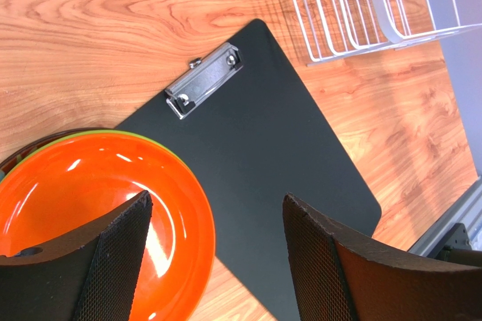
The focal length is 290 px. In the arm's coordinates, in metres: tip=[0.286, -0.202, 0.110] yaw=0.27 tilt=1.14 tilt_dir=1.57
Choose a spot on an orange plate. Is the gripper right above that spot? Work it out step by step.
Orange plate: pixel (91, 170)
Where the gripper would land: (158, 206)
Error right in the picture ≈ -0.051 m
Error up in the picture ≈ 0.023 m
Picture right, in the arm's axes = (cos(yaw), sin(yaw)) = (cos(0.27), sin(0.27)) = (0.964, 0.267)
Picture up, in the arm's axes = (-sin(yaw), cos(yaw)) = (-0.267, 0.964)
Move = error right × picture right + error up × picture up = -0.051 × (0.964, 0.267) + 0.023 × (-0.267, 0.964) = (-0.055, 0.009) m
Target = tip + move = (0.286, -0.202) + (-0.055, 0.009) = (0.231, -0.193) m
Length of the move = √((-0.055)² + 0.009²) = 0.056 m
Lined up (within 0.02 m)? 0.056 ≥ 0.02, so no
